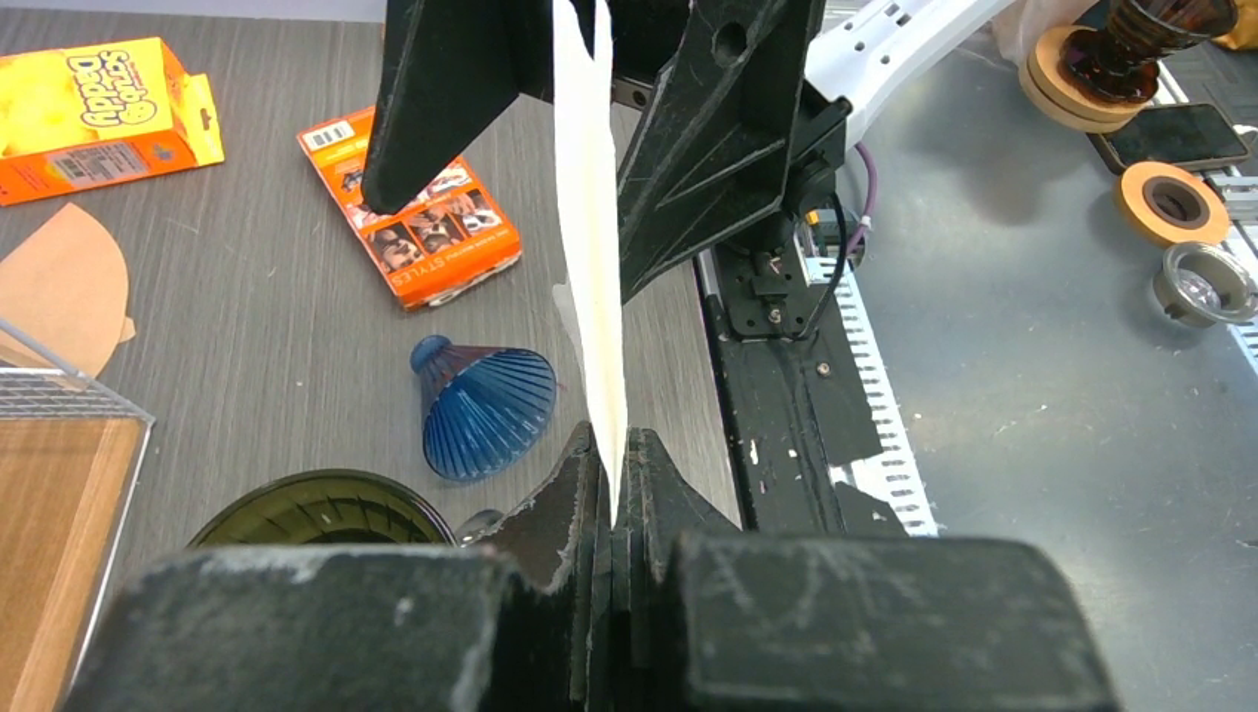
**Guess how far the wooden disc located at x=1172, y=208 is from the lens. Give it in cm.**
59.4 centimetres

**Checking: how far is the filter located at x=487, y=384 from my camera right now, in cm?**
40.4 centimetres

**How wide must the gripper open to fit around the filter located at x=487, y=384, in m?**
0.082 metres

